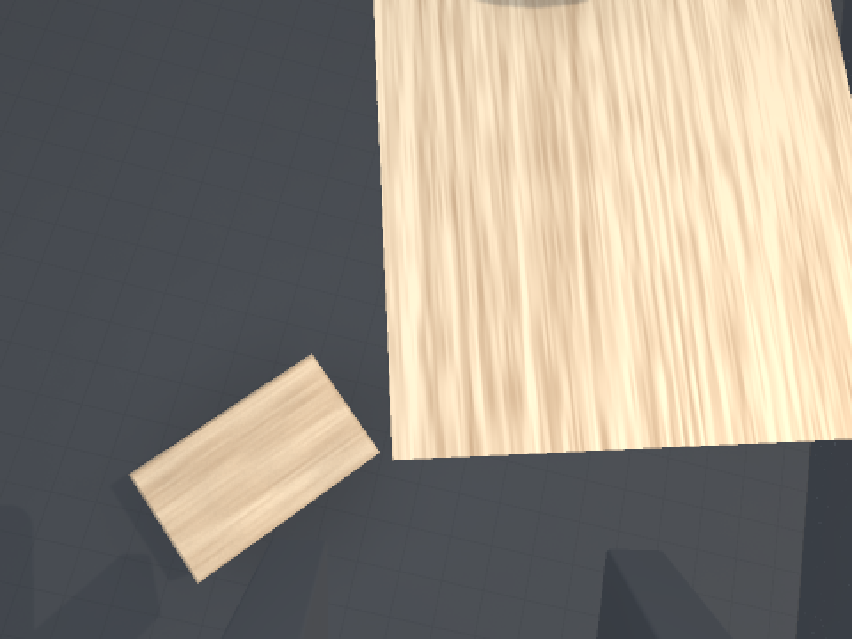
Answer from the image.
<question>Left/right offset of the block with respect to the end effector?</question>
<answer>left by 6.2 centimeters</answer>
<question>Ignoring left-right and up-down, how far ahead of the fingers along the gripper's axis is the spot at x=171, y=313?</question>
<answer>approx. 15.3 centimeters</answer>
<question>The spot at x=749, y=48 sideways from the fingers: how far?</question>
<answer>right by 16.2 centimeters</answer>
